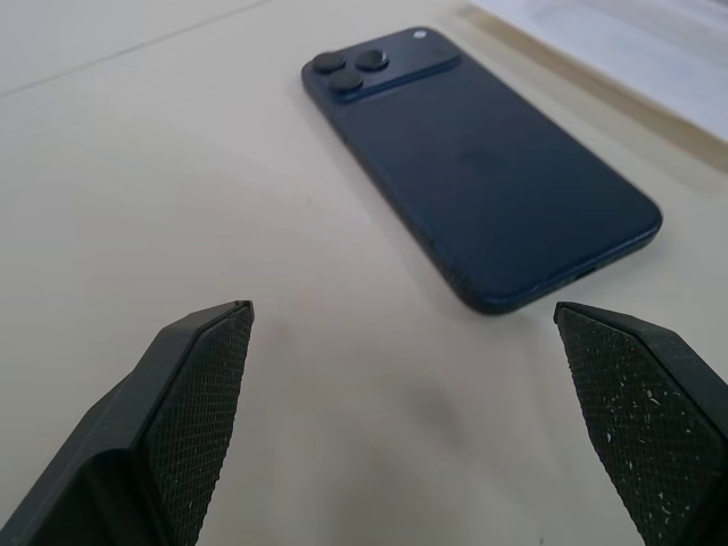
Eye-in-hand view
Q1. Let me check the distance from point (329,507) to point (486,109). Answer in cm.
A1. ~15.2 centimeters

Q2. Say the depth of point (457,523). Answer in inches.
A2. 3.9 inches or so.

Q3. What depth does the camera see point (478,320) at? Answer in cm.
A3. 12.9 centimeters.

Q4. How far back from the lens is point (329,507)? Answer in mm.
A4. 98 millimeters.

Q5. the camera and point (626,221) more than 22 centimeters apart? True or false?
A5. False

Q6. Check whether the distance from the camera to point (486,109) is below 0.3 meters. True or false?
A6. True

